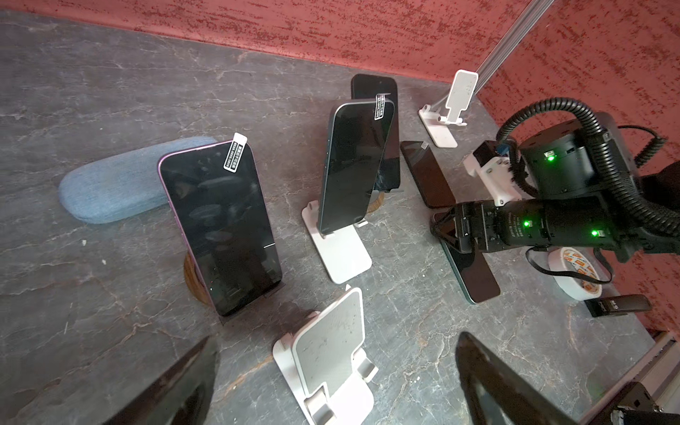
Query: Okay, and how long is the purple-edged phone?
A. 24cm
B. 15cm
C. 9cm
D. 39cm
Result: B.
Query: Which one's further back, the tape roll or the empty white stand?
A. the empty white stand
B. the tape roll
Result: B.
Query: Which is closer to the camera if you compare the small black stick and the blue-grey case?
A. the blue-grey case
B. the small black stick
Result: A.
